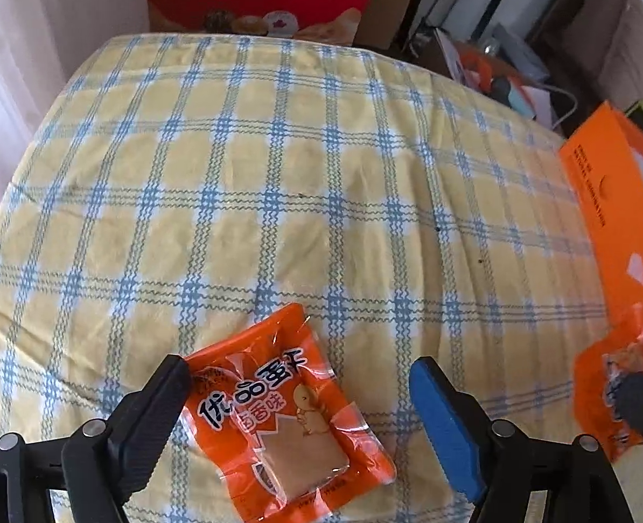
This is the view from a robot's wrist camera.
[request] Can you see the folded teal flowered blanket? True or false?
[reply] false
[request] Point to a small pouch.
[reply] (285, 422)
[request] Which is further into the scene, point (398, 132) or point (374, 451)?
[reply] point (398, 132)
